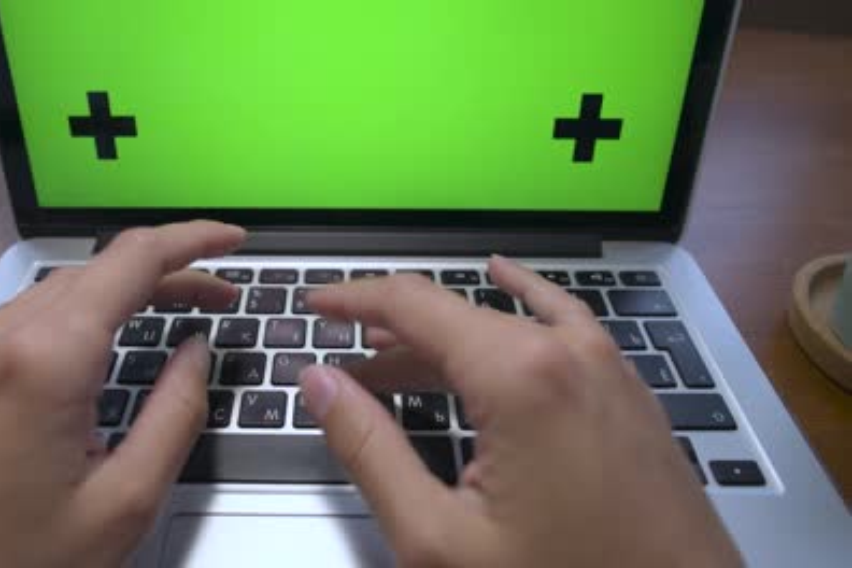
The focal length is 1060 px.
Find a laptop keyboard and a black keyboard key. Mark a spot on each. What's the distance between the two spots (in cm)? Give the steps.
Laptop keyboard: pixel (435, 422), depth ≈ 38.3 cm
Black keyboard key: pixel (263, 461), depth ≈ 37.8 cm
Offset across the image ≈ 6.3 cm
Depth offset = 38.3 - 37.8 = 0.5 cm
Distance = sqrt(offset across the image^2 + depth offset^2) = sqrt(6.3^2 + 0.5^2) = 6.3 cm
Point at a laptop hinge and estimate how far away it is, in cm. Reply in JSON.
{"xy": [414, 242], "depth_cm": 47.4}
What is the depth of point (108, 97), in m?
0.458
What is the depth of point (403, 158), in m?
0.468
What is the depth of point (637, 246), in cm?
48.2
